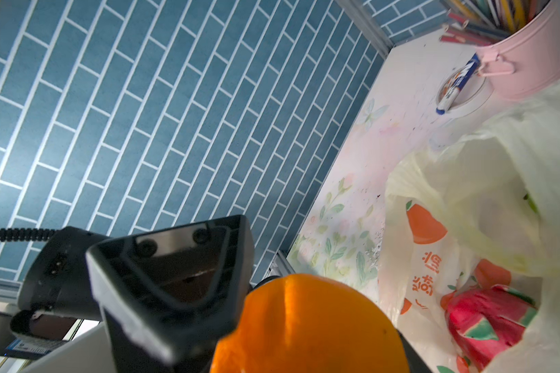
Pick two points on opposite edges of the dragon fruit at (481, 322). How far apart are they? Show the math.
Real size ≈ 8.4 cm
Edge pixels: (456, 342), (520, 292)
Size in the image = √((520 − 456)² + (342 − 292)²) = 81 px
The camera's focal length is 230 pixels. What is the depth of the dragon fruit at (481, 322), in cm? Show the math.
Depth = focal length × real size / size in the image = 230 × 8.4 / 81 = 23.9 cm
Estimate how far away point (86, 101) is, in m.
0.50
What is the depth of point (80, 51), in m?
0.47
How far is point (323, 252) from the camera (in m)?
0.61
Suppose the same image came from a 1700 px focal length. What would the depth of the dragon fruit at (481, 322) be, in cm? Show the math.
Depth = focal length × real size / size in the image = 1700 × 8.4 / 81 = 176.3 cm
